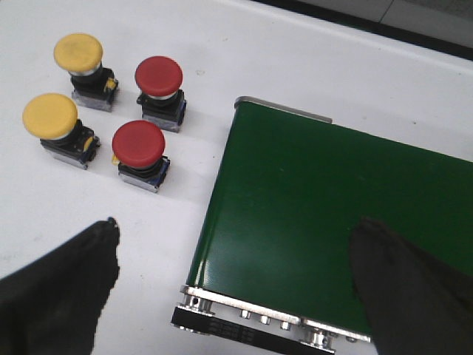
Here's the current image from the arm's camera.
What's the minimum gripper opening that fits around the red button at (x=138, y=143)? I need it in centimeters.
Approximately 3.7cm

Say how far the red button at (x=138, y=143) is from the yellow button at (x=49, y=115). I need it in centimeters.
Approximately 7.0cm

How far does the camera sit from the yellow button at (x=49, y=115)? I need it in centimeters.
Approximately 27.2cm

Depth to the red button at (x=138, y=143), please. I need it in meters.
Approximately 0.270m

